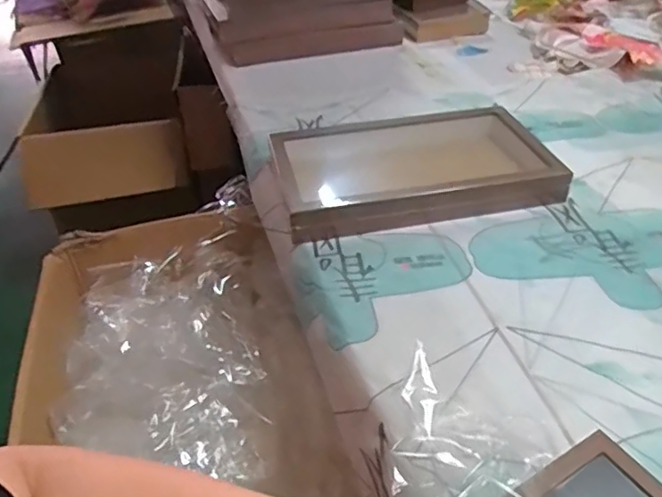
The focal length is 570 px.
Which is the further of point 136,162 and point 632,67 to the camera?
point 136,162

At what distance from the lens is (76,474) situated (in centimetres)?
33.1

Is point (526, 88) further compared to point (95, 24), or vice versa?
point (95, 24)

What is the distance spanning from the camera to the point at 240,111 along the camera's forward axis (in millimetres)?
980

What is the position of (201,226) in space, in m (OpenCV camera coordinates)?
(-0.195, -0.033, 0.861)

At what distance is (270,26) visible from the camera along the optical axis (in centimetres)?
112.5

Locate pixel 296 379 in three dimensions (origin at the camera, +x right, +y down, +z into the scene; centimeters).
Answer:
(-4.6, 17.4, 76.2)

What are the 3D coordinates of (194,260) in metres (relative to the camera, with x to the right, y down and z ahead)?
(-0.197, 0.017, 0.829)

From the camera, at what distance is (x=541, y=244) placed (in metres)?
0.65

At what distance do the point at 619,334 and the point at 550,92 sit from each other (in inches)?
22.55

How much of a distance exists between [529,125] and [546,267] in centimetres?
35.1

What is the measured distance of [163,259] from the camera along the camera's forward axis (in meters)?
0.87

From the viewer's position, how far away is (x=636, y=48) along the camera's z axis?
105.6 cm

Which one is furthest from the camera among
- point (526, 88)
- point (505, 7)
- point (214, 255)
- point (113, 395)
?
point (505, 7)

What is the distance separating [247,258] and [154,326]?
0.16 metres

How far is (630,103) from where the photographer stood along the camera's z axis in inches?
37.14

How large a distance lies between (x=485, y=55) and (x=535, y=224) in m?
0.59

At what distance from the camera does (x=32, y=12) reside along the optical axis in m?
1.91

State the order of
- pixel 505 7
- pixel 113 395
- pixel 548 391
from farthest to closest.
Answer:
1. pixel 505 7
2. pixel 113 395
3. pixel 548 391

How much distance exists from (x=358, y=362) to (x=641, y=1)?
120.8 cm

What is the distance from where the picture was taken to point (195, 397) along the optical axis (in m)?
0.69

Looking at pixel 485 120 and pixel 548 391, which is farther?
pixel 485 120

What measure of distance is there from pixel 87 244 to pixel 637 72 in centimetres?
97.7
